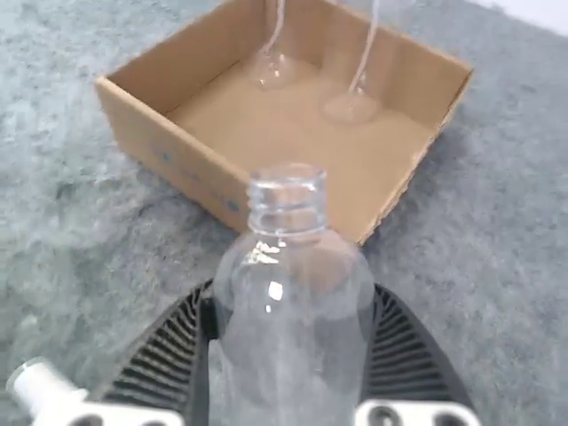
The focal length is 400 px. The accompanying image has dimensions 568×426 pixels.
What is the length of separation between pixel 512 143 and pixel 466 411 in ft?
0.857

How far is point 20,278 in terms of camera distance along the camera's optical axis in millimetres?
200

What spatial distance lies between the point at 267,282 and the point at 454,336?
0.145 meters

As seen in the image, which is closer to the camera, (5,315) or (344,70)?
(5,315)

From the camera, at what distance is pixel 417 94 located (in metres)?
0.270

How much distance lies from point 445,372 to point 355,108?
22.9 cm

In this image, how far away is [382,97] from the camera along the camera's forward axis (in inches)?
11.31

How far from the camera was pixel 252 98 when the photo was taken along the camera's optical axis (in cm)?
28.4

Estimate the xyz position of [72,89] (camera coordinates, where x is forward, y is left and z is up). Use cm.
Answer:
(27.4, 15.0, 8.5)

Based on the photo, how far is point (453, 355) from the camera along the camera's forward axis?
20.2 centimetres

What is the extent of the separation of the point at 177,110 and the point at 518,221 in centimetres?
23.1

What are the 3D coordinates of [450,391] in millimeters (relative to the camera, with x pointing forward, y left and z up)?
(81, -32, -36)

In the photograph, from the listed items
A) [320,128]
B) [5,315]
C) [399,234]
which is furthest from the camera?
[320,128]

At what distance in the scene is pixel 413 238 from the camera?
0.237 metres

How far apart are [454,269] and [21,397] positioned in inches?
8.63

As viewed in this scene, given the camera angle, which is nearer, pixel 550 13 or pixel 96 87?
pixel 96 87

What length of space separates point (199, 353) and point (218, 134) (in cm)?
19.0

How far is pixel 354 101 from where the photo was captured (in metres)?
0.290

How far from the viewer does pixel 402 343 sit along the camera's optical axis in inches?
3.80

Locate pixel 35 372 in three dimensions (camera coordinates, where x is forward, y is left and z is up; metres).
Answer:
(0.173, 0.111, -0.069)

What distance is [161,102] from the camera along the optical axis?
10.00 inches

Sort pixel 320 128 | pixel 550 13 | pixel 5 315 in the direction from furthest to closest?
pixel 550 13
pixel 320 128
pixel 5 315

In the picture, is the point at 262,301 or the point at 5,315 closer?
the point at 262,301
